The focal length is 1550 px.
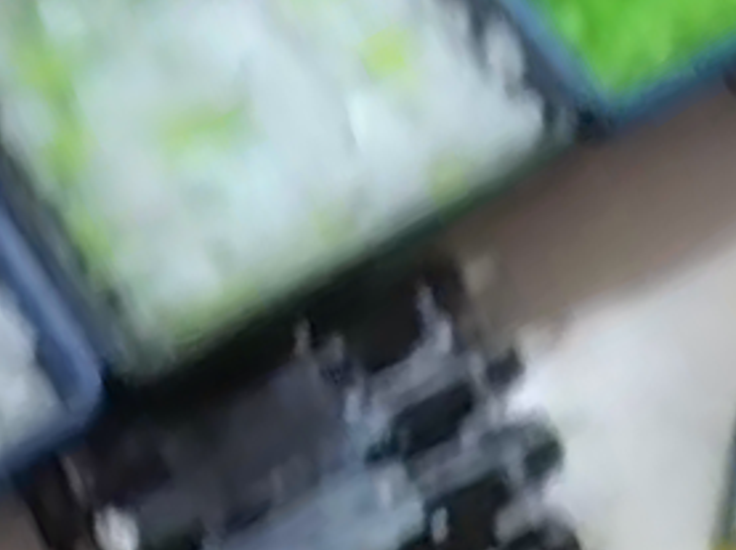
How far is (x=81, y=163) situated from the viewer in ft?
1.40

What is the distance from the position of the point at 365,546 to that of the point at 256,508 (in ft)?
0.10

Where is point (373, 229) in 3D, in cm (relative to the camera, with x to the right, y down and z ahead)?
(0.2, -1.2, 41.5)

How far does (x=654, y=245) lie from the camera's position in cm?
46.9

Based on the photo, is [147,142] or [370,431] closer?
[370,431]

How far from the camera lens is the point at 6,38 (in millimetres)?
439

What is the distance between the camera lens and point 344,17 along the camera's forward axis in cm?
43.9

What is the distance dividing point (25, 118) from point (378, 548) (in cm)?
15.6

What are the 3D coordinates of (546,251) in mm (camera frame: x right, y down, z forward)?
(54, -7, 470)

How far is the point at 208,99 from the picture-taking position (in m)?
0.43

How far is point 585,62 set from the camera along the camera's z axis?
0.43m

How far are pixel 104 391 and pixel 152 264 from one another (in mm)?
37

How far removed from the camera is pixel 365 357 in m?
0.41

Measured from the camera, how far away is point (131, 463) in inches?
15.47

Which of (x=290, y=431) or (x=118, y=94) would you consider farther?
(x=118, y=94)

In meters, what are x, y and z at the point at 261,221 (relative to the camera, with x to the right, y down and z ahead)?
(-0.028, -0.014, 0.416)

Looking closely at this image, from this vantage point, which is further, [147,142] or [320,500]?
[147,142]

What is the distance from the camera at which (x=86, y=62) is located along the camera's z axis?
0.44m

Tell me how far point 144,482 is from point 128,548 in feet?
0.06

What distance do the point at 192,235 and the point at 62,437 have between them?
0.209 ft

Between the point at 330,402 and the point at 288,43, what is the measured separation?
0.347 feet
